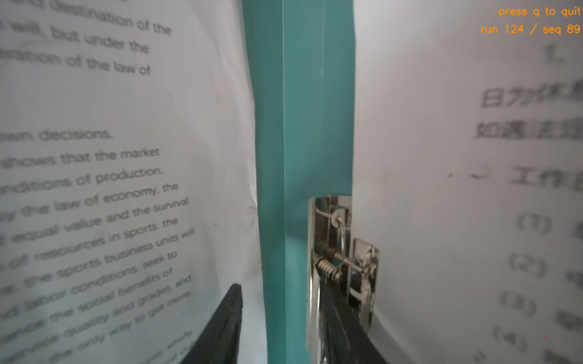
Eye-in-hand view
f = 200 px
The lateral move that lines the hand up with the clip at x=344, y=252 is 3 cm right.
